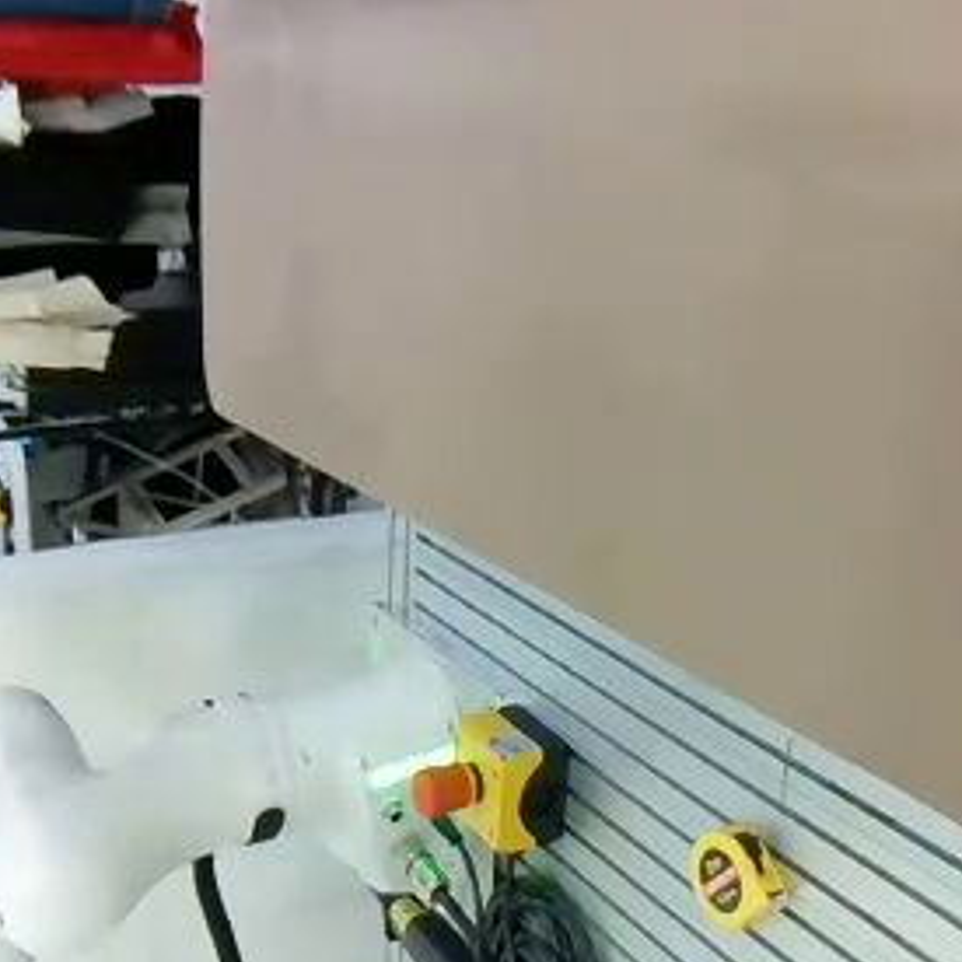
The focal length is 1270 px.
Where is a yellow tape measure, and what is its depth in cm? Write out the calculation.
Position in the image: (739, 883)
Endpoints: (714, 833), (758, 920)
Apparent size = sqrt((758 - 714)**2 + (920 - 833)**2) = 97 px
True size ~ 5.7 cm
Depth = focal length * true size / apparent size = 1270 * 5.7 / 97 = 74.6 cm
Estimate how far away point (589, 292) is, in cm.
55.0
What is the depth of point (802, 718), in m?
0.480
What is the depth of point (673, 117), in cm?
48.1
